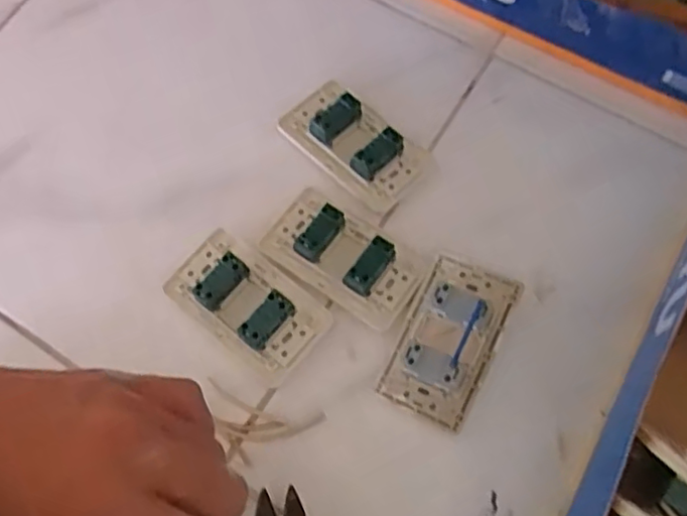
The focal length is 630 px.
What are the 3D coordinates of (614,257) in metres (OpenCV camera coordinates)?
(0.202, 0.000, 0.471)

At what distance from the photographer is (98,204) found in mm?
520

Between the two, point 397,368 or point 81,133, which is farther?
point 81,133

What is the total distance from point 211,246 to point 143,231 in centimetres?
7.0

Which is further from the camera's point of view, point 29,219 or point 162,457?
point 29,219

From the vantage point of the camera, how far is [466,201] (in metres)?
0.496

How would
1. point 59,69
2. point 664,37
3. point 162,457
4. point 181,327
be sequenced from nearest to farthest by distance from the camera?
point 162,457 → point 664,37 → point 181,327 → point 59,69

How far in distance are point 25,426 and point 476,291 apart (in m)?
0.323

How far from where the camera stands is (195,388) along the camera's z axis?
273mm

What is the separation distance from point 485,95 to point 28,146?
0.383 metres

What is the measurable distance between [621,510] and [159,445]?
27.3 cm

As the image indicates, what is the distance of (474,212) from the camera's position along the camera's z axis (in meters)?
0.494

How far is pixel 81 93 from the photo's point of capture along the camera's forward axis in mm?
564

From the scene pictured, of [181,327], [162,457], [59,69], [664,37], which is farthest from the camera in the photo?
[59,69]

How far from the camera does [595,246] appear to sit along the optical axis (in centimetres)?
47.5

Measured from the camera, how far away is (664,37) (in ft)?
1.431

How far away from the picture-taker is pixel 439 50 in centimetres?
54.3

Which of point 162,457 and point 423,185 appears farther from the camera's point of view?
point 423,185

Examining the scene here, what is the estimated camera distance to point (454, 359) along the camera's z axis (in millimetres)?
423

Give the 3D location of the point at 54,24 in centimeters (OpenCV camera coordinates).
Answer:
(-26.5, -21.4, 58.0)

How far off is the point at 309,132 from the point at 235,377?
7.92 inches

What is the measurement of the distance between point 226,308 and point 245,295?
17mm

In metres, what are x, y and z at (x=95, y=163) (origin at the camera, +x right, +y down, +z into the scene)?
(-0.207, -0.079, 0.528)
